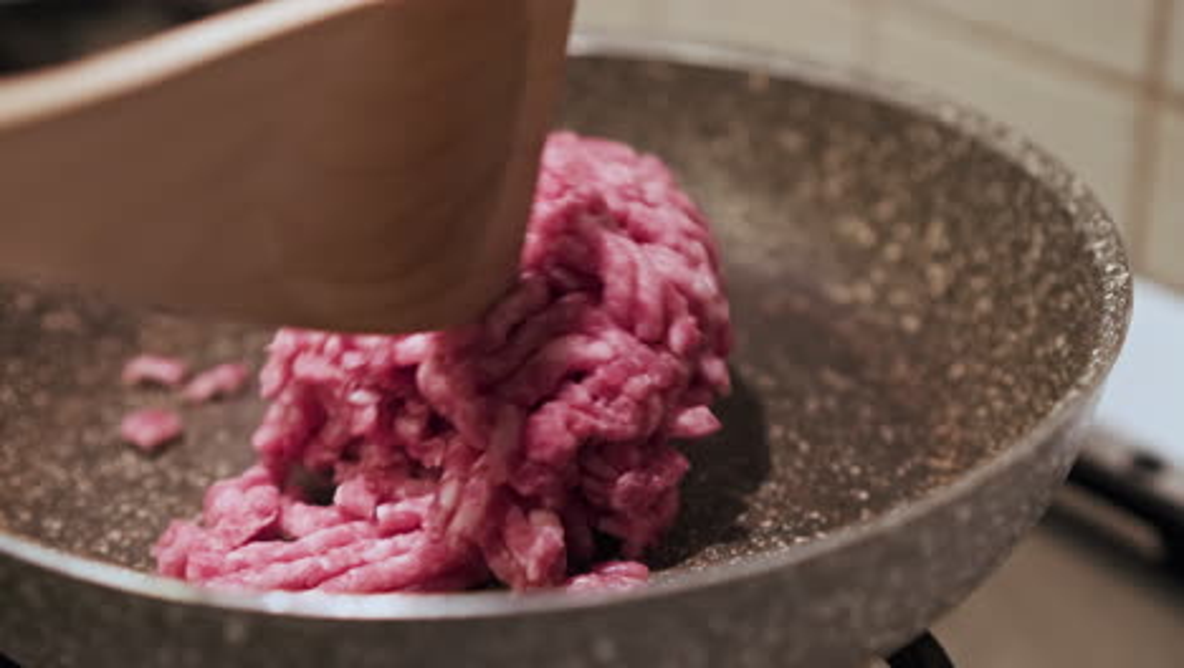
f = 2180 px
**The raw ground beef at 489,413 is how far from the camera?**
17.0 inches

